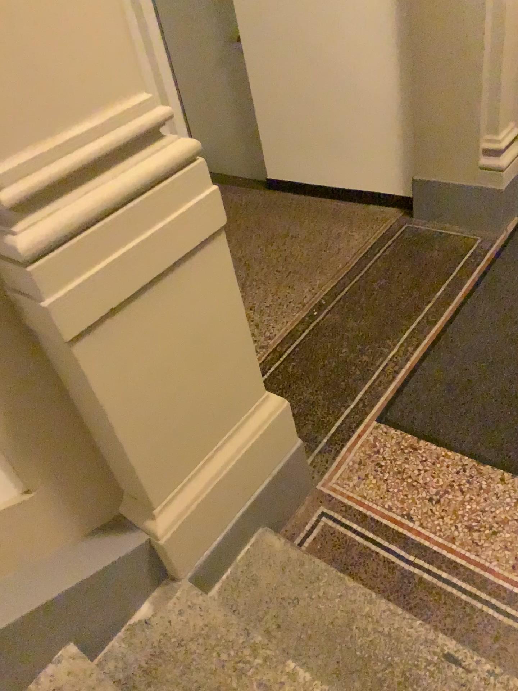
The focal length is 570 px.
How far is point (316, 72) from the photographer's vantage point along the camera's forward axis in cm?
349

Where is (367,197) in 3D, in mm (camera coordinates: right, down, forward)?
(730, -942, 3832)

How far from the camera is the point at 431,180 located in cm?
337

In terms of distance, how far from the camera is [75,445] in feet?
4.93

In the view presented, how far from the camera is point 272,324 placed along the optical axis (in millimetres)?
3014

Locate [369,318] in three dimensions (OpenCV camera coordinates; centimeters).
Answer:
(57, -10, 291)

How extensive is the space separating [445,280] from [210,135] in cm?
240

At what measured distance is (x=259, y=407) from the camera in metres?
1.84

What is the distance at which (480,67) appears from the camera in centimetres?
283

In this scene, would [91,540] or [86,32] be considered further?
[91,540]

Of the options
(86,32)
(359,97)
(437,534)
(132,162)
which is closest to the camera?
(86,32)

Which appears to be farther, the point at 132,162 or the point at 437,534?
the point at 437,534

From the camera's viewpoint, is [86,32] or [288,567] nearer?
[86,32]

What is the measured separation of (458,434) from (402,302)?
0.91 meters

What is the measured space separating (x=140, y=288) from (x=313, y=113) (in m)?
2.76

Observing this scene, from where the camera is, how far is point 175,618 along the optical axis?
5.34 ft

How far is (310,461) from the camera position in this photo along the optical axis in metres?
2.25

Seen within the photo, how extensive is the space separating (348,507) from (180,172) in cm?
136

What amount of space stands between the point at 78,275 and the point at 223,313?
498 millimetres

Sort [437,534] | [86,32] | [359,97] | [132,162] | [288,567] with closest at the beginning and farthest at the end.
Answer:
1. [86,32]
2. [132,162]
3. [288,567]
4. [437,534]
5. [359,97]

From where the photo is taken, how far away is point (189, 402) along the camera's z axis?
5.21ft

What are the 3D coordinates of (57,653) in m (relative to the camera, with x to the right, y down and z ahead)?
(-0.50, 0.78, 1.42)

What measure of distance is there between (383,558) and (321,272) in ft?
5.85
